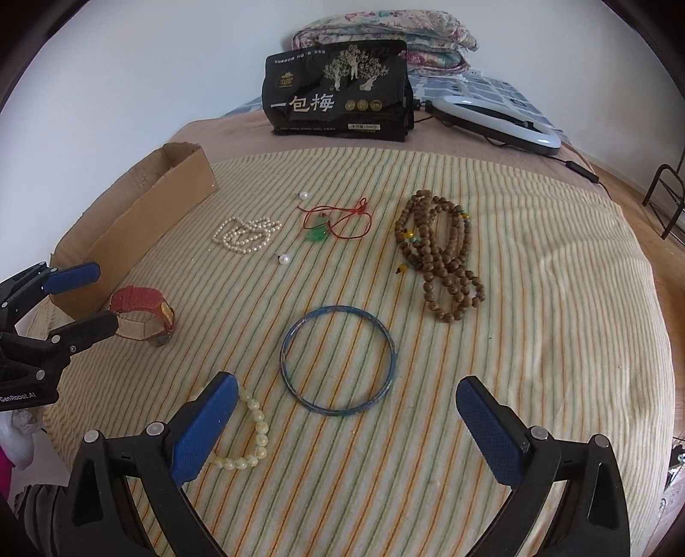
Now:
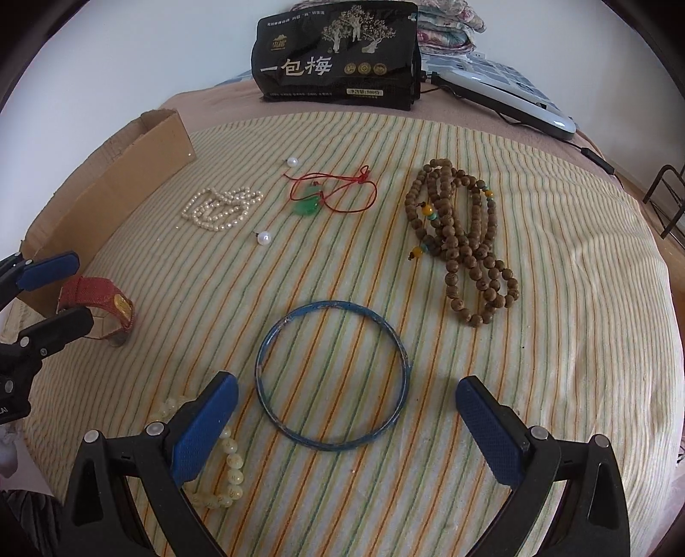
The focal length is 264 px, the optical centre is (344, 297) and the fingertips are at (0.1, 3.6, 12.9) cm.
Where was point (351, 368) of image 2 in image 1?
[351, 354]
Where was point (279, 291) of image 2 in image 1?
[297, 300]
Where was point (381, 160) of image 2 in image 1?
[377, 192]
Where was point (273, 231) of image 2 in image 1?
[291, 254]
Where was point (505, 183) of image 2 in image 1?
[482, 205]
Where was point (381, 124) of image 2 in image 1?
[378, 158]
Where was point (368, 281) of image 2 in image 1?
[365, 290]
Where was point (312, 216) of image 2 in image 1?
[321, 242]
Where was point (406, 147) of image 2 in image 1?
[398, 178]
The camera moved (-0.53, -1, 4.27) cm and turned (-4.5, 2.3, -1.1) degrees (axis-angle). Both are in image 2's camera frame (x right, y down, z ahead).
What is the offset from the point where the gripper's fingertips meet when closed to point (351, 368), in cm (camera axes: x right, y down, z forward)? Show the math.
In image 1: (351, 354)
Lens distortion: small
Without the rotation = (351, 354) rotated by (4.5, -2.3, 1.1) degrees = (339, 333)
Disparity in y = 333 - 368 = -35 px
Pixels from centre = 333 - 297 = 36 px
Depth = (focal length · move down - pixels from centre · move ahead) / disparity = (264 · (-1) - 36 · 4.27) / (-35) = (-264 - 153.72) / (-35) = -417.72 / (-35) = 11.9 cm
Right of the camera = (x - centre x) · depth / focal length = (351 - 344) · 11.9 / 264 = 0.3 cm
Down from the camera = (y - centre y) · depth / focal length = (368 - 297) · 11.9 / 264 = 3.2 cm
From the fingertips = (right, down, depth) - fingertips = (0.3, 3.2, 11.9) - (0.1, 3.6, 12.9) = (0.2, -0.4, -1.0) cm
Would closing now pinch that exact spot? yes
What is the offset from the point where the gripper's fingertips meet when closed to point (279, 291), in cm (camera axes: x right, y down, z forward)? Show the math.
In image 1: (297, 300)
Lens distortion: small
Without the rotation = (297, 300) rotated by (4.5, -2.3, 1.1) degrees = (286, 278)
Disparity in y = 278 - 291 = -13 px
Pixels from centre = 278 - 297 = -19 px
Depth = (focal length · move down - pixels from centre · move ahead) / disparity = (264 · (-1) - (-19) · 4.27) / (-13) = (-264 - (-81.13)) / (-13) = -182.87 / (-13) = 14.1 cm
Right of the camera = (x - centre x) · depth / focal length = (279 - 344) · 14.1 / 264 = -3.5 cm
Down from the camera = (y - centre y) · depth / focal length = (291 - 297) · 14.1 / 264 = -0.3 cm
From the fingertips = (right, down, depth) - fingertips = (-3.5, -0.3, 14.1) - (0.1, 3.6, 12.9) = (-3.6, -3.9, 1.2) cm
Would closing now pinch that exact spot? no
